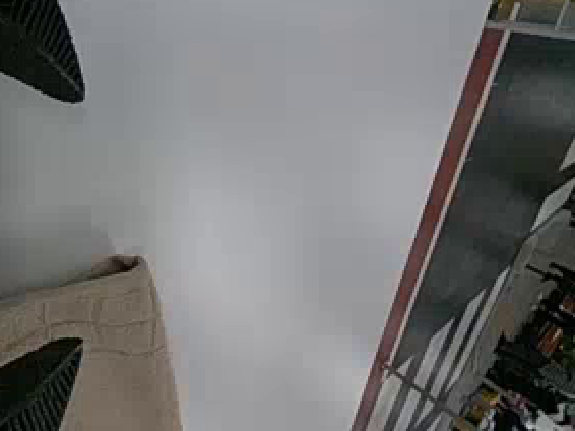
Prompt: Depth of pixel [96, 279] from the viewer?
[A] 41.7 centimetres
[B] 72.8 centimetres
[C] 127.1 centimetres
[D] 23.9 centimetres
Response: D

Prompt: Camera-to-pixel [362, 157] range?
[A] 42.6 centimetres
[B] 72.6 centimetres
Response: A

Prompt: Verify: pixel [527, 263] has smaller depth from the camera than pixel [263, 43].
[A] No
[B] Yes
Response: A

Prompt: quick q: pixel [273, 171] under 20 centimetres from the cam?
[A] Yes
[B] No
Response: B

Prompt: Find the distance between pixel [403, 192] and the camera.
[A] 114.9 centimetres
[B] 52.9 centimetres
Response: B

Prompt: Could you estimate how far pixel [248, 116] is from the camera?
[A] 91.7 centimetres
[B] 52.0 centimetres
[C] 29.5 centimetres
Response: C

